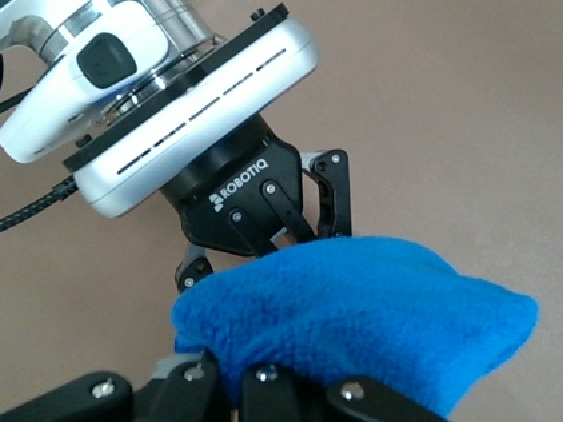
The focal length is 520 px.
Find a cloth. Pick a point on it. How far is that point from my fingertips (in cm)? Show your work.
Where the fingertips would meet: at (246, 335), depth ≈ 16.4 cm
Cloth: at (374, 306), depth ≈ 13.6 cm
Forward = object depth − fingertip depth = 13.6 − 16.4 = -2.8 cm
Right of the fingertips ≈ 3.5 cm
Down from the fingertips ≈ -1.8 cm
Total distance = √(forward² + right² + down²) = √((-2.8)² + 3.5² + (-1.8)²) = 4.8 cm
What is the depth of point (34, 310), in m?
0.556
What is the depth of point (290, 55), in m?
0.239
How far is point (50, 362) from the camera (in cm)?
54.1
